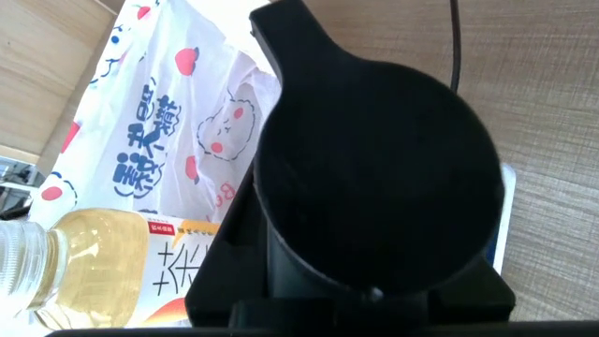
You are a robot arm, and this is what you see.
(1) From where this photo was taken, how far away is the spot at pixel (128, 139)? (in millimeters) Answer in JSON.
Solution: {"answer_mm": 269}
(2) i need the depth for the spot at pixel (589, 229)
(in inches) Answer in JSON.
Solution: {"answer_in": 6.5}
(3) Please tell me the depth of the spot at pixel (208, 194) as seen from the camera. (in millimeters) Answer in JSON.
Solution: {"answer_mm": 301}
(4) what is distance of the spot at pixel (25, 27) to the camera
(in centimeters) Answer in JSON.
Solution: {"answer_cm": 50.7}
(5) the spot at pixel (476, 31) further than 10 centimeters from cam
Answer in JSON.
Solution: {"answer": true}
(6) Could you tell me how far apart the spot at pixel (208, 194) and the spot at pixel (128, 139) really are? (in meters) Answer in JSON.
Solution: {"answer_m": 0.087}
